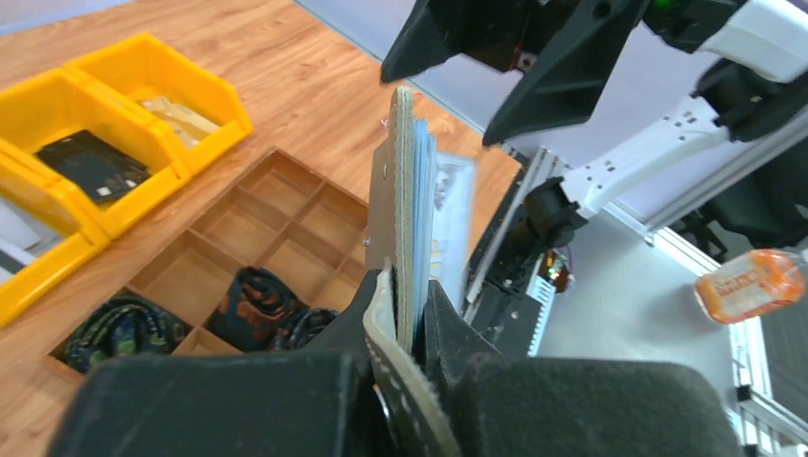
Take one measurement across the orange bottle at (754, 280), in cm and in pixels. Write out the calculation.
True span ≈ 10.8 cm
Endpoints: (745, 253), (765, 312)
Apparent span = √((765 − 745)² + (312 − 253)²) = 62 px
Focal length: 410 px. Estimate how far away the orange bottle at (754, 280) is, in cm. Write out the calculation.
Distance = focal length × true span / apparent span = 410 × 10.8 / 62 = 71.4 cm
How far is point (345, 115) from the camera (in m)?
0.724
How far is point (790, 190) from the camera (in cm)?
199.8
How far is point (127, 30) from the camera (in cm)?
63.8
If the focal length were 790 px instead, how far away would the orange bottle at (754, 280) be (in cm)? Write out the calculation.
Distance = focal length × true span / apparent span = 790 × 10.8 / 62 = 137.6 cm
